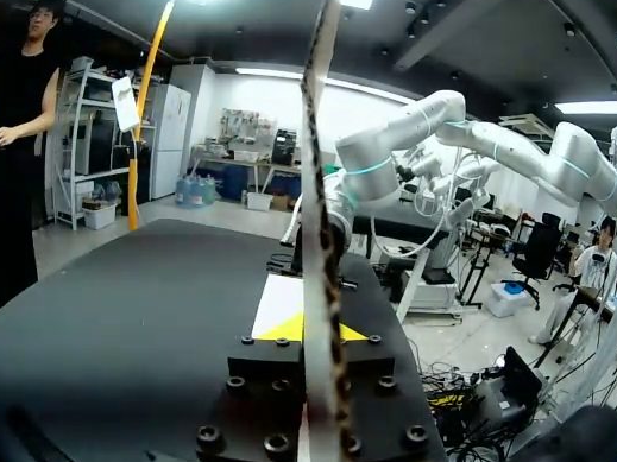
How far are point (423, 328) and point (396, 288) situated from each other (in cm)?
41.6

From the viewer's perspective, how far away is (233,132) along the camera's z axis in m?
4.604

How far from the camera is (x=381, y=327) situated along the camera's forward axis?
0.402 meters

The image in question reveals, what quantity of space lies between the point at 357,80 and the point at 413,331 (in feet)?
13.820

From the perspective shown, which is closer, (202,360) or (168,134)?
(202,360)

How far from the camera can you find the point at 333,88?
431.0 centimetres

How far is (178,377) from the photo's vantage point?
0.753 ft

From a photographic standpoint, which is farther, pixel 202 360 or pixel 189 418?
pixel 202 360

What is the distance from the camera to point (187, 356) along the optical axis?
264 millimetres

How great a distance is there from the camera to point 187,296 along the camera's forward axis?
0.386 metres

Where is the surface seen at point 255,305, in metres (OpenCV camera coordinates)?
(-0.091, 0.128, 0.409)

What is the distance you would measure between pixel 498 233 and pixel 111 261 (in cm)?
238.5

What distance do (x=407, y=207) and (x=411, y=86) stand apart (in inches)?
136.36

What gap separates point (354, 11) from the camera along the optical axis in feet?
7.972

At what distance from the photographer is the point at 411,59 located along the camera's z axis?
306.5 centimetres

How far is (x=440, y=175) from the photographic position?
133.3 centimetres

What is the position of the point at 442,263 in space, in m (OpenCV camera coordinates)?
(1.091, 0.268, 1.830)

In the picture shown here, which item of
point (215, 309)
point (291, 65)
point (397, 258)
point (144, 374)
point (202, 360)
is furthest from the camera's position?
point (291, 65)

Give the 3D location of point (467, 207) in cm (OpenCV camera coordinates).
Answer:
(117.2, -16.9, 158.1)

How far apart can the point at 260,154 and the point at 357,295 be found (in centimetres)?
439.9

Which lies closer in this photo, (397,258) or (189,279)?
(189,279)

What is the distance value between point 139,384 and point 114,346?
7.5cm

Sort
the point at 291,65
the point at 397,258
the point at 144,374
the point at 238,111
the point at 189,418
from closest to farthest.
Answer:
the point at 189,418 → the point at 144,374 → the point at 397,258 → the point at 291,65 → the point at 238,111
